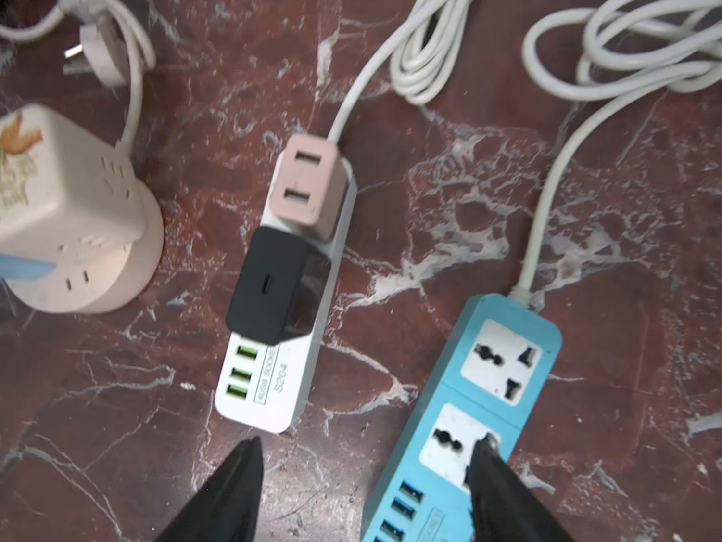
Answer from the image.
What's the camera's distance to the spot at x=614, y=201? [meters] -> 0.213m.
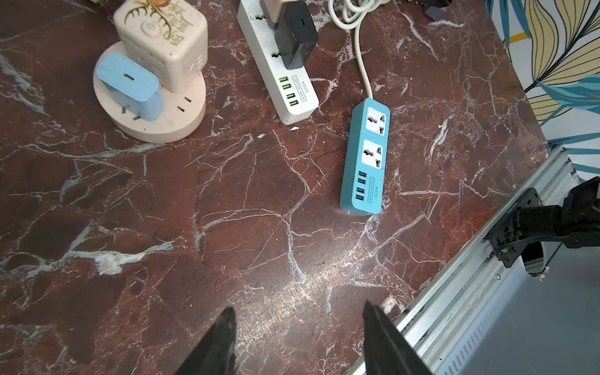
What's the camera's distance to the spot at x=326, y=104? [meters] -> 0.360m.
